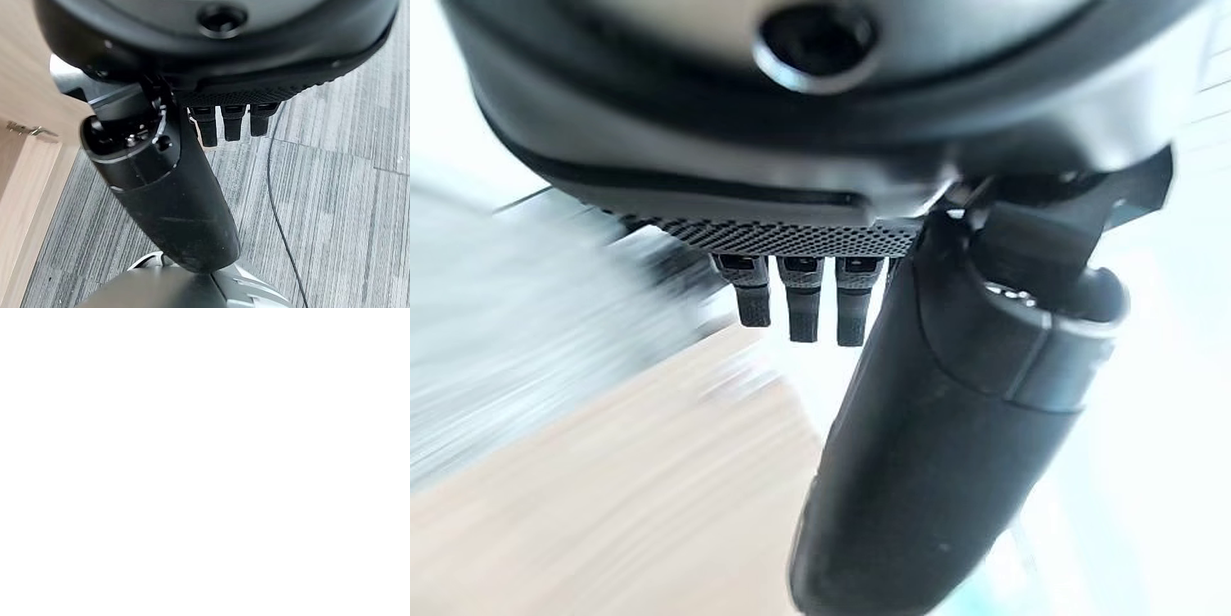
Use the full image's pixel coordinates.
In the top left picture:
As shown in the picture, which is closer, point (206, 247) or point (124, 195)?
point (124, 195)

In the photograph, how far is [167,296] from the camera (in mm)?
133

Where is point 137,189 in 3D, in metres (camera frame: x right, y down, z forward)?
(-0.021, 0.011, 0.068)

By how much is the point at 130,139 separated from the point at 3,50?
0.645 ft

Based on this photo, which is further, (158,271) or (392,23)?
(158,271)

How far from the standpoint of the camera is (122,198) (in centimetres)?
7.2

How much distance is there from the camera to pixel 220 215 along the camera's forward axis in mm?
100

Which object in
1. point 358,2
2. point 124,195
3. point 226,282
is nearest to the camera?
point 358,2

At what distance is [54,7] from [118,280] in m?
0.172

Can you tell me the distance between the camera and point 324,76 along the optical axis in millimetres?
59

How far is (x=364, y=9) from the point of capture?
4.6 centimetres

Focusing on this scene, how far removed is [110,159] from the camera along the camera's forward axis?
0.200ft

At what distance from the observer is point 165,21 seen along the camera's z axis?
0.044m

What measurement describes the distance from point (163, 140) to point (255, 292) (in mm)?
128

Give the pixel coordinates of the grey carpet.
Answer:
(338, 197)

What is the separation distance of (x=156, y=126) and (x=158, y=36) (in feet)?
0.082

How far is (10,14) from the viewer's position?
14.7 cm

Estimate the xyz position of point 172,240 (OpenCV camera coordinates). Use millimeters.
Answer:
(-13, 35, 87)
